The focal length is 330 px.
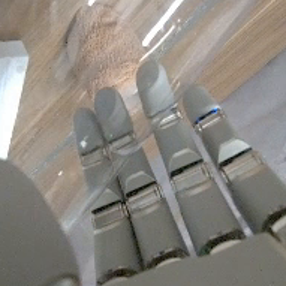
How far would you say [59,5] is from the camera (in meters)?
0.269

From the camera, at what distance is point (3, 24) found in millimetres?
253

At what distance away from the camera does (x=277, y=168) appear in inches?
22.53

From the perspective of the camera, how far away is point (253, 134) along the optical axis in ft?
1.964
